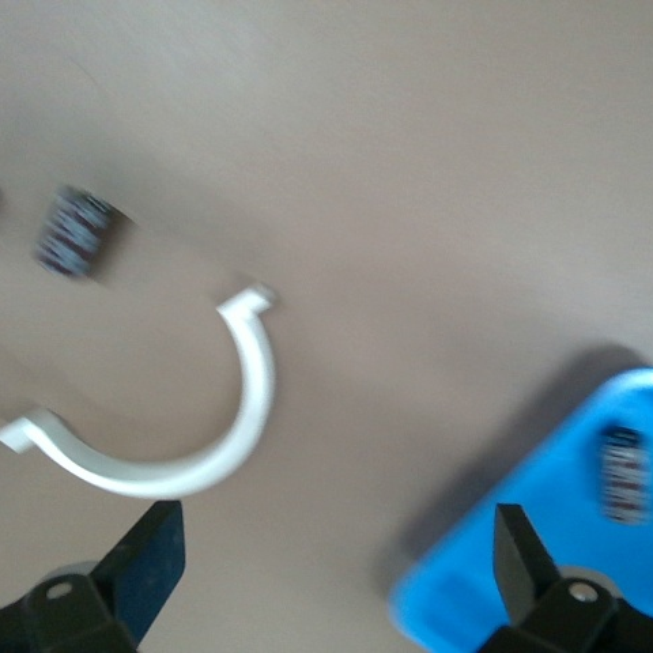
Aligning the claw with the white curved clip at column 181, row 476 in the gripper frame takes 11.6 centimeters left and 4.9 centimeters down.
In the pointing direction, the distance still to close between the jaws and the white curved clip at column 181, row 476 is 18.0 centimeters.
